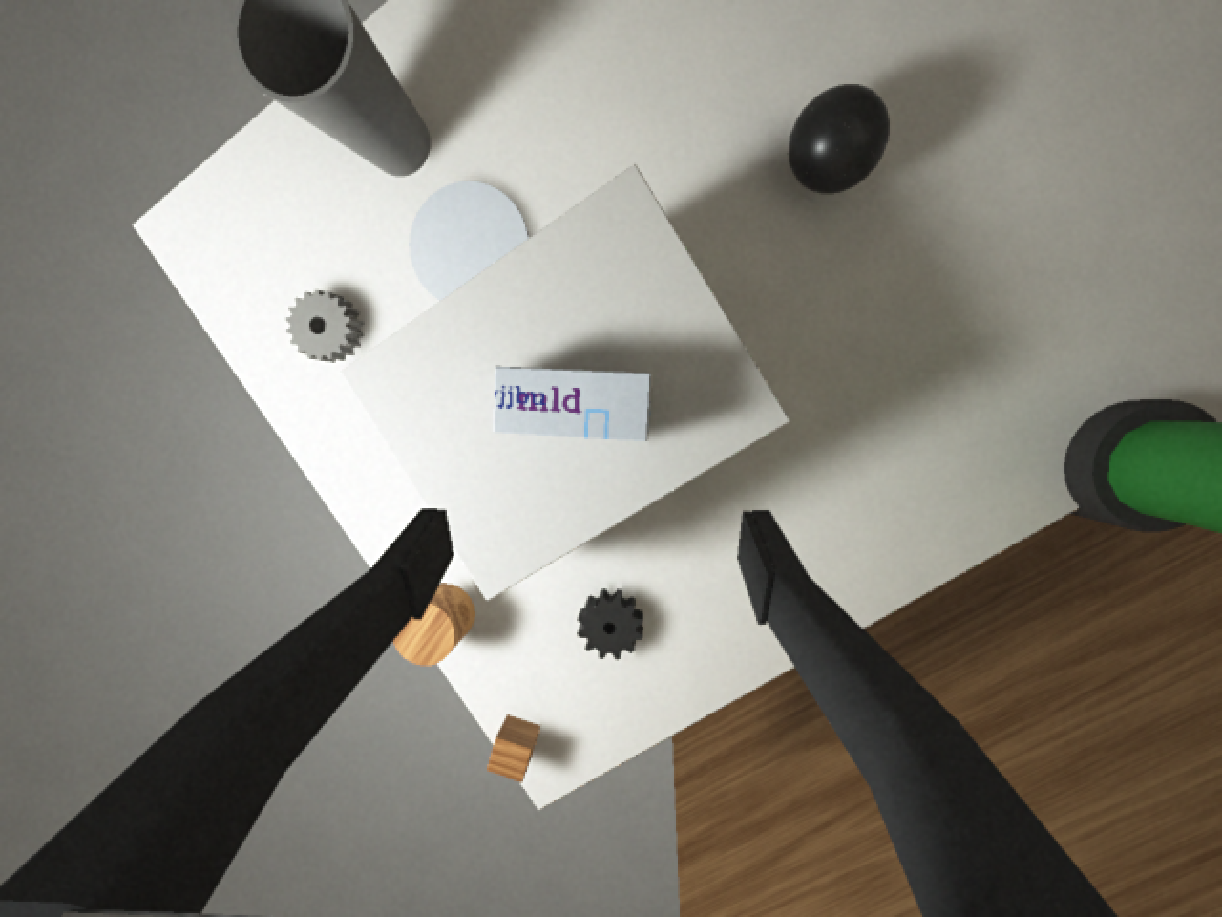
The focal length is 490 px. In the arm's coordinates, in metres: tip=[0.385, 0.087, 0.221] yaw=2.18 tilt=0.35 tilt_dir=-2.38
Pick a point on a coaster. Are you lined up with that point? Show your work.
Coaster: pixel (463, 235)
Where the gripper would land: (626, 468)
Offset right in the picture ~ -0.130 m
Offset up in the picture ~ 0.164 m
Picture right, in the arm's axes = (cos(yaw), sin(yaw)) = (cos(2.18), sin(2.18)) = (-0.572, 0.820)
Picture up, in the arm's axes = (-sin(yaw), cos(yaw)) = (-0.820, -0.572)
Move = offset right * picture right + offset up * picture up = -0.130 * (-0.572, 0.820) + 0.164 * (-0.820, -0.572) = (-0.060, -0.200) m
New position = tip + move = (0.385, 0.087) + (-0.060, -0.200) = (0.325, -0.113) m
Distance to move = sqrt((-0.060)**2 + (-0.200)**2) = 0.209 m
Lined up (within 0.02 m)? 0.209 >= 0.02, so no
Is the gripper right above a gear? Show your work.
Gear: pixel (608, 633)
Where the gripper would land: (626, 468)
Offset right in the picture ~ -0.020 m
Offset up in the picture ~ -0.139 m
Picture right, in the arm's axes = (cos(yaw), sin(yaw)) = (cos(2.18), sin(2.18)) = (-0.572, 0.820)
Picture up, in the arm's axes = (-sin(yaw), cos(yaw)) = (-0.820, -0.572)
Move = offset right * picture right + offset up * picture up = -0.020 * (-0.572, 0.820) + (-0.139) * (-0.820, -0.572) = (0.125, 0.063) m
New position = tip + move = (0.385, 0.087) + (0.125, 0.063) = (0.510, 0.150) m
Distance to move = sqrt(0.125**2 + 0.063**2) = 0.140 m
Lined up (within 0.02 m)? 0.140 >= 0.02, so no
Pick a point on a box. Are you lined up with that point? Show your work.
Box: pixel (571, 404)
Where the gripper would land: (626, 468)
Offset right in the picture ~ -0.027 m
Offset up in the picture ~ 0.037 m
Picture right, in the arm's axes = (cos(yaw), sin(yaw)) = (cos(2.18), sin(2.18)) = (-0.572, 0.820)
Picture up, in the arm's axes = (-sin(yaw), cos(yaw)) = (-0.820, -0.572)
Move = offset right * picture right + offset up * picture up = -0.027 * (-0.572, 0.820) + 0.037 * (-0.820, -0.572) = (-0.015, -0.043) m
New position = tip + move = (0.385, 0.087) + (-0.015, -0.043) = (0.370, 0.044) m
Distance to move = sqrt((-0.015)**2 + (-0.043)**2) = 0.046 m
Lined up (within 0.02 m)? 0.046 >= 0.02, so no
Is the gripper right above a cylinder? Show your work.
Cylinder: pixel (438, 627)
Where the gripper would land: (626, 468)
Offset right in the picture ~ -0.145 m
Offset up in the picture ~ -0.127 m
Picture right, in the arm's axes = (cos(yaw), sin(yaw)) = (cos(2.18), sin(2.18)) = (-0.572, 0.820)
Picture up, in the arm's axes = (-sin(yaw), cos(yaw)) = (-0.820, -0.572)
Move = offset right * picture right + offset up * picture up = -0.145 * (-0.572, 0.820) + (-0.127) * (-0.820, -0.572) = (0.187, -0.046) m
New position = tip + move = (0.385, 0.087) + (0.187, -0.046) = (0.572, 0.041) m
Distance to move = sqrt(0.187**2 + (-0.046)**2) = 0.193 m
Lined up (within 0.02 m)? 0.193 >= 0.02, so no
